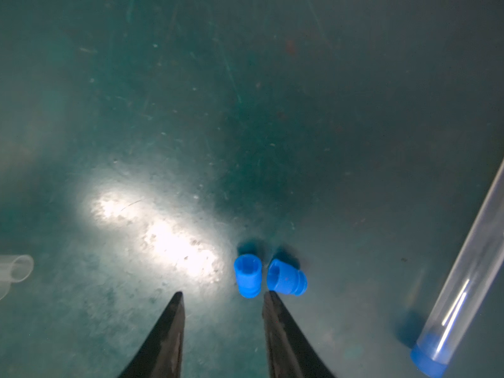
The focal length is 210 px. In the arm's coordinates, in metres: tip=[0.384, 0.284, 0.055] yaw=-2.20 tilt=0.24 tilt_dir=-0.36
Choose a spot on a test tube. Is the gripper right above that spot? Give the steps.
Test tube: pixel (467, 293)
Going straight down, the gripper lands at: (226, 256)
Gap right in the picture ≈ 0.142 m
Gap up in the picture ≈ -0.015 m
Picture right, in the arm's axes = (cos(yaw), sin(yaw)) = (cos(-2.20), sin(-2.20)) = (-0.589, -0.808)
Picture up, in the arm's axes = (-sin(yaw), cos(yaw)) = (0.808, -0.589)
Move = gap right × picture right + gap up × picture up = 0.142 × (-0.589, -0.808) + (-0.015) × (0.808, -0.589) = (-0.096, -0.106) m
Goal = tip + move = (0.384, 0.284) + (-0.096, -0.106) = (0.288, 0.178) m
Length of the move = √((-0.096)² + (-0.106)²) = 0.143 m
Lined up (within 0.02 m)? 0.143 ≥ 0.02, so no
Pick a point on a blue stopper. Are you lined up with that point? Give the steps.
Blue stopper: pixel (286, 279)
Going straight down, the gripper lands at: (226, 256)
Gap right in the picture ≈ 0.034 m
Gap up in the picture ≈ -0.005 m
Picture right, in the arm's axes = (cos(yaw), sin(yaw)) = (cos(-2.20), sin(-2.20)) = (-0.589, -0.808)
Picture up, in the arm's axes = (-sin(yaw), cos(yaw)) = (0.808, -0.589)
Move = gap right × picture right + gap up × picture up = 0.034 × (-0.589, -0.808) + (-0.005) × (0.808, -0.589) = (-0.024, -0.025) m
Goal = tip + move = (0.384, 0.284) + (-0.024, -0.025) = (0.360, 0.259) m
Length of the move = √((-0.024)² + (-0.025)²) = 0.035 m
Lined up (within 0.02 m)? 0.035 ≥ 0.02, so no
